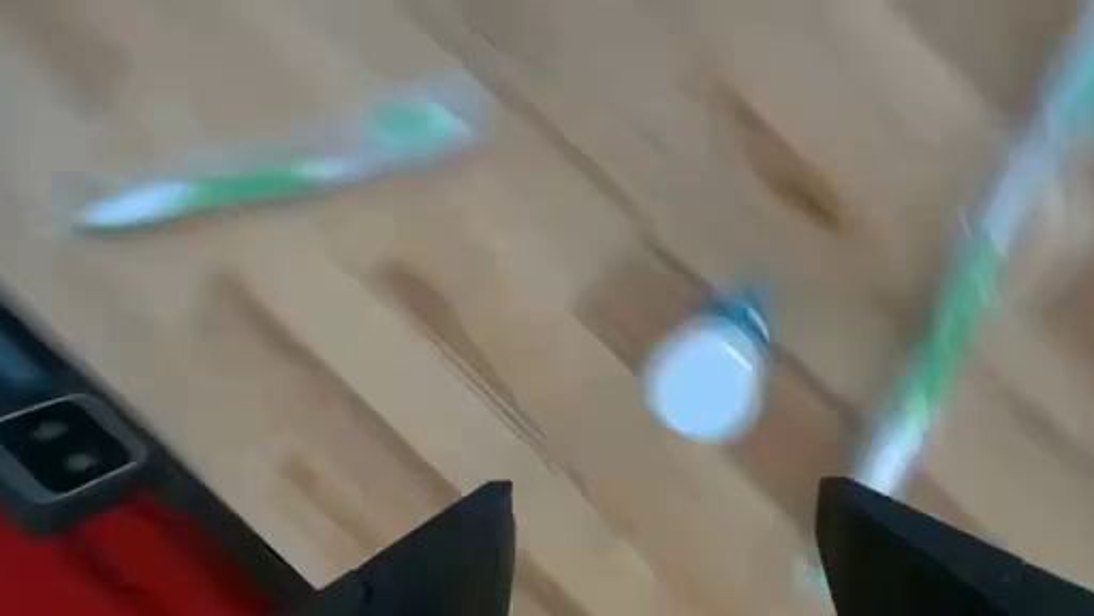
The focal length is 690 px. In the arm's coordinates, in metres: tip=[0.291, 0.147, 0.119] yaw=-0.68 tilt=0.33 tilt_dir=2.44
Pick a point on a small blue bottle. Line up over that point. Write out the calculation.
Small blue bottle: at (710, 381)
Going straight down, the gripper lands at: (723, 413)
Error right in the image: about -0.003 m
Error up in the image: about 0.007 m
Image right, in the arm's axes = (cos(yaw), sin(yaw)) = (cos(-0.68), sin(-0.68)) = (0.778, -0.629)
Image up, in the arm's axes = (-sin(yaw), cos(yaw)) = (0.629, 0.778)
Move = error right * image right + error up * image up = -0.003 * (0.778, -0.629) + 0.007 * (0.629, 0.778) = (0.002, 0.007) m
Target = tip + move = (0.291, 0.147) + (0.002, 0.007) = (0.293, 0.154) m
Distance to move = sqrt(0.002^2 + 0.007^2) = 0.007 m
Lined up before moving (within 0.02 m)? 0.007 < 0.02, so yes
